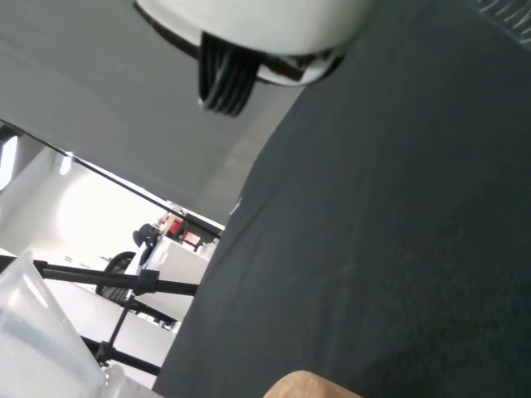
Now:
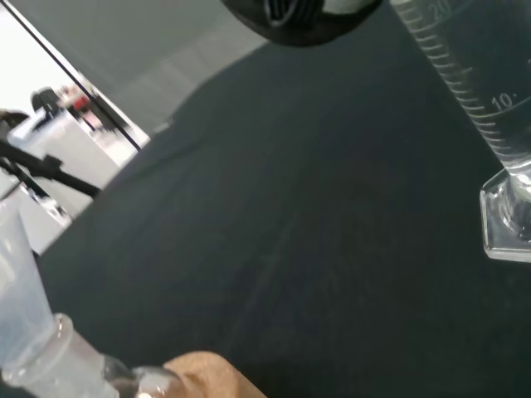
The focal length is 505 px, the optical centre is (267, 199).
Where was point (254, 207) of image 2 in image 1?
[321, 231]
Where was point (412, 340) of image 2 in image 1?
[508, 274]
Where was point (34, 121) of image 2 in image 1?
[140, 255]
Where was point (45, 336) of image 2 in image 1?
[92, 388]
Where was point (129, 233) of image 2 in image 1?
[225, 309]
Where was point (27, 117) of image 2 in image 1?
[134, 254]
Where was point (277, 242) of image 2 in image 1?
[349, 250]
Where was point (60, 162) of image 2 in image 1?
[157, 273]
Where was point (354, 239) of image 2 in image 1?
[419, 208]
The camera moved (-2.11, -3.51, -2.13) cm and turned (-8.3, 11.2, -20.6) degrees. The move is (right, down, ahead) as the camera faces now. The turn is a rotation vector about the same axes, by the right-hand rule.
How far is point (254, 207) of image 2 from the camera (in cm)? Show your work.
Match in image 1: (321, 231)
Lens distortion: small
Without the rotation = (321, 231) rotated by (8.3, -11.2, 20.6) degrees = (222, 158)
Disparity in y = 158 - 207 = -49 px
Pixels from centre = 158 - 199 = -41 px
Depth = (focal length * move down - pixels from centre * move ahead) / disparity = (505 * (-3.51) - (-41) * (-2.13)) / (-49) = (-1772.55 - 87.33) / (-49) = -1859.88 / (-49) = 38.0 cm
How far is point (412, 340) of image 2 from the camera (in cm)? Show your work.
Match in image 1: (508, 274)
Lens distortion: small
Without the rotation = (508, 274) rotated by (8.3, -11.2, 20.6) degrees = (369, 256)
Disparity in y = 256 - 340 = -84 px
Pixels from centre = 256 - 199 = 57 px
Depth = (focal length * move down - pixels from centre * move ahead) / disparity = (505 * (-3.51) - 57 * (-2.13)) / (-84) = (-1772.55 - (-121.41)) / (-84) = -1651.14 / (-84) = 19.7 cm
